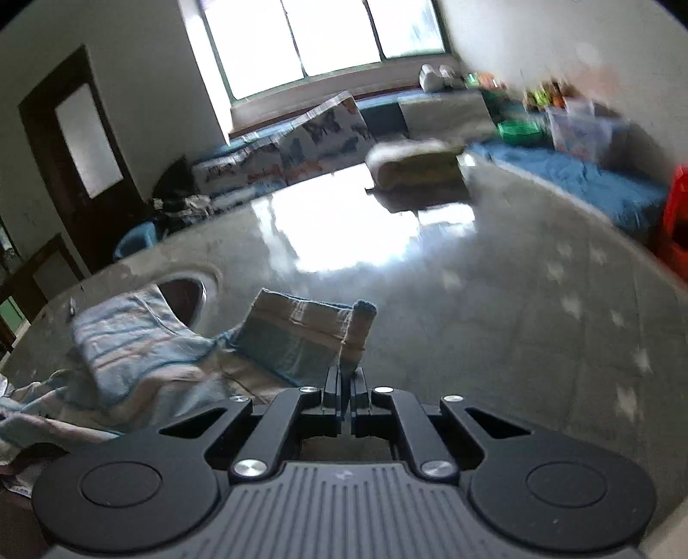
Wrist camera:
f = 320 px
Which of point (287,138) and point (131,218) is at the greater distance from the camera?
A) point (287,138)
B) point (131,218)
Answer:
B
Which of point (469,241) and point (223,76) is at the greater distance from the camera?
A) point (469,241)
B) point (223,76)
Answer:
B
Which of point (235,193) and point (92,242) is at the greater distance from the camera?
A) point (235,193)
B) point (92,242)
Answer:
B
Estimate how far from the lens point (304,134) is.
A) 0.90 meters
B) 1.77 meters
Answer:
B
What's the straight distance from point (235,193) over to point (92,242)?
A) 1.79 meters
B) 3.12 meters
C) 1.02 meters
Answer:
A
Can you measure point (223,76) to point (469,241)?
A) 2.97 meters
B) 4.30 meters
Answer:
A
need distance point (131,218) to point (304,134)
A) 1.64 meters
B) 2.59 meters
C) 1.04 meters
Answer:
A
